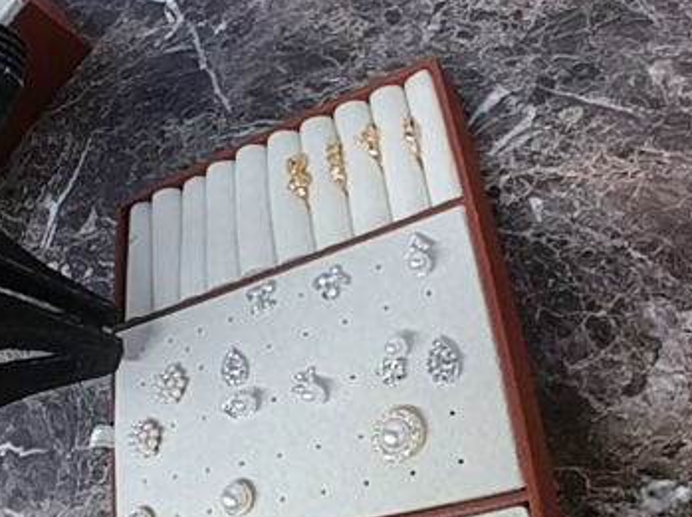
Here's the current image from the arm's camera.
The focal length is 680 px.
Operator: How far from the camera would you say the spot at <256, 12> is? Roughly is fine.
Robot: Depth: 0.34 m.
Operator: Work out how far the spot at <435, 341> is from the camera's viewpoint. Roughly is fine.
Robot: Depth: 0.20 m.
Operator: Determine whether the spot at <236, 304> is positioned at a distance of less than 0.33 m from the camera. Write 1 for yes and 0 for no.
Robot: 1
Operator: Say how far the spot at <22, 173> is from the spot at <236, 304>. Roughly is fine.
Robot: ~0.24 m
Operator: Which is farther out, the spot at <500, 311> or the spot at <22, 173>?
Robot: The spot at <22, 173>, by depth.
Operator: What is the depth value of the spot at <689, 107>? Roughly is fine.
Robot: Maybe 0.20 m.
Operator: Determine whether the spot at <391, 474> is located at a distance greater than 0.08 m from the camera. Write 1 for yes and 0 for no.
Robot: 1
